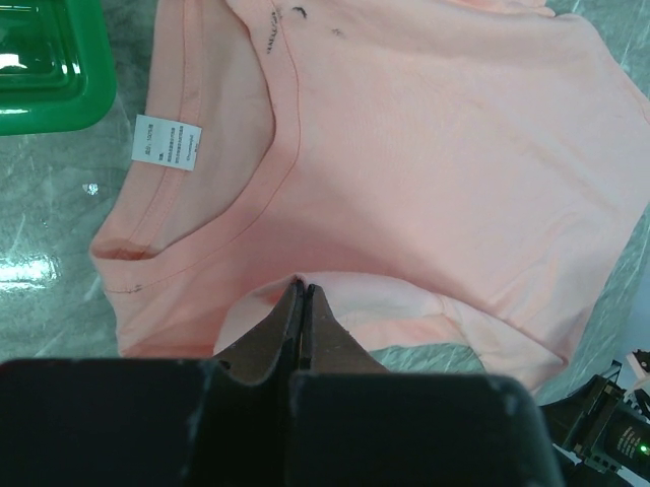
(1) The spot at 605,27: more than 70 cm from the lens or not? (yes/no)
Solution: no
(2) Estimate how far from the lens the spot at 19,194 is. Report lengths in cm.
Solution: about 19.9 cm
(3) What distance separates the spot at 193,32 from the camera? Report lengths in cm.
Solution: about 21.3 cm
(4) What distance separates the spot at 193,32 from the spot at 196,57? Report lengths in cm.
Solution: about 1.2 cm
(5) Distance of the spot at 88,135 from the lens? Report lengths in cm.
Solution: about 20.5 cm
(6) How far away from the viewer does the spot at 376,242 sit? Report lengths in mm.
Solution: about 332 mm
